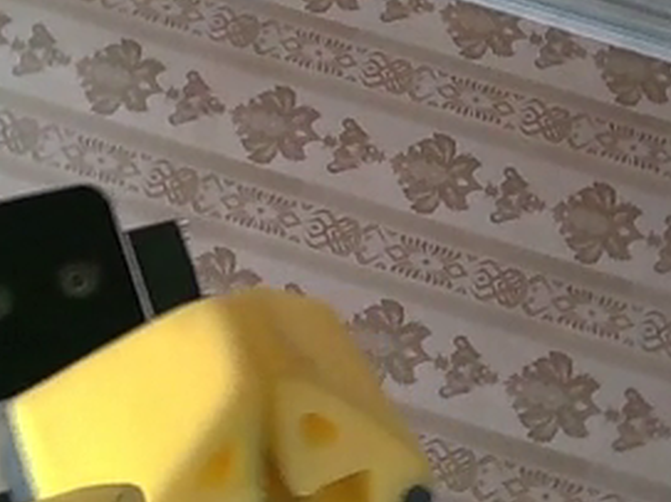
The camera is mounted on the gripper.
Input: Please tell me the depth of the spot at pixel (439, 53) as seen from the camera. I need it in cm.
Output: 79.7 cm
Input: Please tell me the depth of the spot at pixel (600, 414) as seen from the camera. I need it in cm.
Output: 73.0 cm
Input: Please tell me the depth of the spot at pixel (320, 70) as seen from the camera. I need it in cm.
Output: 79.8 cm
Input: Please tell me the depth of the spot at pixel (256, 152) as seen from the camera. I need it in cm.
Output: 78.5 cm
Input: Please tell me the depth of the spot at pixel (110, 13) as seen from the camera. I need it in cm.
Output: 81.4 cm
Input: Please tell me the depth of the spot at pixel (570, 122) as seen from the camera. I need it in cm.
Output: 78.0 cm
